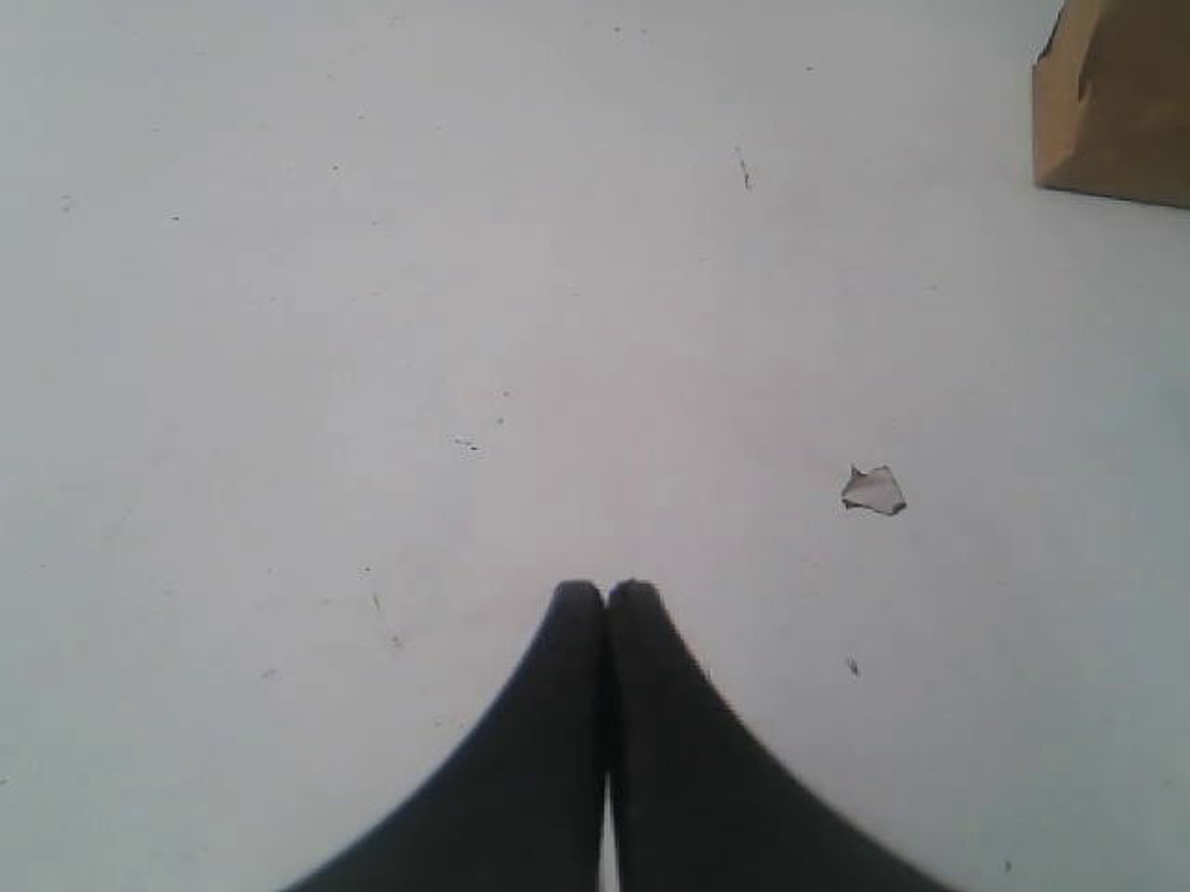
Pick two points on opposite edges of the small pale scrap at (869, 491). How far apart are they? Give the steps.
Physical size ≈ 2.0 cm
Endpoints: (843, 491), (900, 491)
Size in the image = 900 − 843 = 57 px
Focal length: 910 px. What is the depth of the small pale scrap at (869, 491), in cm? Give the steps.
Distance from the camera = focal length × physical size ÷ size in the image = 910 × 2.0 ÷ 57 = 31.9 cm
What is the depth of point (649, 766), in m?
0.076
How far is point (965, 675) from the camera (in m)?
0.261
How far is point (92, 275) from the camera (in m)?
0.401
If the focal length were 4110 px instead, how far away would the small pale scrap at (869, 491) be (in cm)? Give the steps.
Distance from the camera = focal length × physical size ÷ size in the image = 4110 × 2.0 ÷ 57 = 144.2 cm
